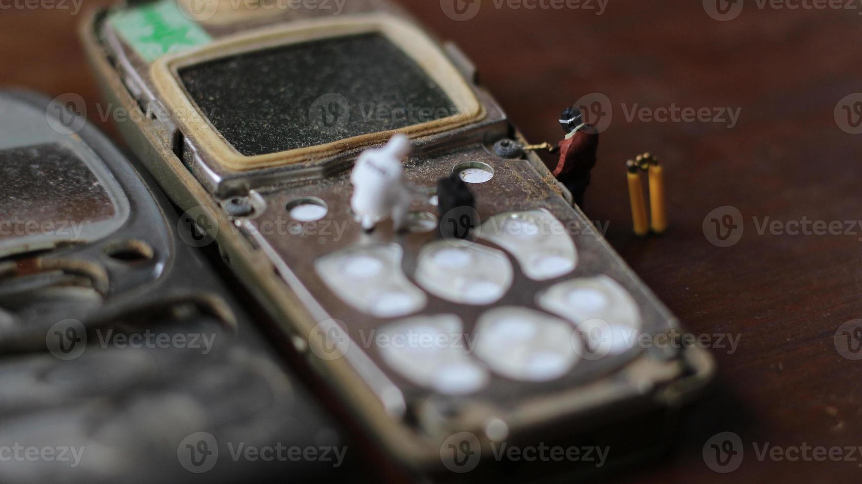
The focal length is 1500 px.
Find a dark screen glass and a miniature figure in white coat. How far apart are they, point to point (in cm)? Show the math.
Dark screen glass: at (314, 93), depth: about 22.5 cm
Miniature figure in white coat: at (383, 185), depth: about 19.2 cm
Offset in the image plane: about 1.9 cm
Depth offset = 22.5 - 19.2 = 3.3 cm
Distance = sqrt(offset in the image plane^2 + depth offset^2) = sqrt(1.9^2 + 3.3^2) = 3.8 cm
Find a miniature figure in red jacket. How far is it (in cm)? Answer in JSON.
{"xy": [576, 153], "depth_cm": 21.2}
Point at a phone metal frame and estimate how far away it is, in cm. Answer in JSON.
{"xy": [306, 319], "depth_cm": 18.5}
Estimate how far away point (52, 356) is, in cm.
18.5
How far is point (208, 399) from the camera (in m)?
0.179
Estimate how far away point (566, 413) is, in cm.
17.4
